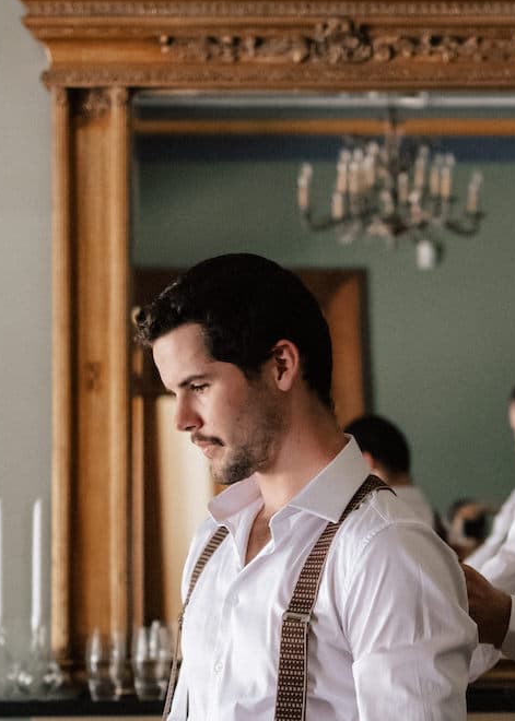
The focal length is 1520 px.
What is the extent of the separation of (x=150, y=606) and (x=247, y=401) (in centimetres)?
163

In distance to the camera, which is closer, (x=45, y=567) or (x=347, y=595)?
(x=347, y=595)

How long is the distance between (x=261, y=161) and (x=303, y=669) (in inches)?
75.3

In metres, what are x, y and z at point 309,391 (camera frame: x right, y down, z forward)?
(0.06, 0.04, 1.71)

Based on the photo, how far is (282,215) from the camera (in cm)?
337

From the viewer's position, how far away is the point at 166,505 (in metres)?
3.23

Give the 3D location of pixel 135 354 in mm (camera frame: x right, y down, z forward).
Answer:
(-255, -11, 3225)

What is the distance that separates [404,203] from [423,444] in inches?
20.8

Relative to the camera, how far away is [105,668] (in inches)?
124

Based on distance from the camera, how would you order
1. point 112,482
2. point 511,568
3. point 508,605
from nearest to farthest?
point 508,605
point 511,568
point 112,482

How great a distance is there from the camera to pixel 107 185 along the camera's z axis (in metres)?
3.26

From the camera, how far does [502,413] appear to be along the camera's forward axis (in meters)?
3.30

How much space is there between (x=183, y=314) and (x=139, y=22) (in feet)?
5.64

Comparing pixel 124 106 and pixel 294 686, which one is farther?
pixel 124 106

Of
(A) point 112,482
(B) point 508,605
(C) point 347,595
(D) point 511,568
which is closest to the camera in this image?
(C) point 347,595

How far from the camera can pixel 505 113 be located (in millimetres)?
3268

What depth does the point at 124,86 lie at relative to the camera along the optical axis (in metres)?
3.26

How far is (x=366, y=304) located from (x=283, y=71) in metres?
0.53

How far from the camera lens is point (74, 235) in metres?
3.26

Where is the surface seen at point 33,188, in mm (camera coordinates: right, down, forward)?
(-471, -361, 3307)

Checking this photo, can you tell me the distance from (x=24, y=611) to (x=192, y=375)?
5.59 feet

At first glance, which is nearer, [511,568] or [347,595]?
[347,595]

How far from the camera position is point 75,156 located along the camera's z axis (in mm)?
3278
